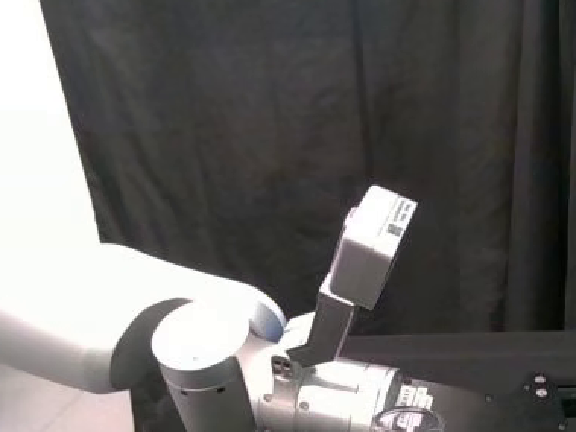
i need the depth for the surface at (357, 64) 114.7 centimeters from the camera.
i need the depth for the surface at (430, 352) 65.9 centimeters from the camera.
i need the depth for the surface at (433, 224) 116.5 centimeters from the camera.
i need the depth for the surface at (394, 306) 124.0 centimeters from the camera.
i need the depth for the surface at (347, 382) 33.9 centimeters from the camera.
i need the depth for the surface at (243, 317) 37.8 centimeters from the camera.
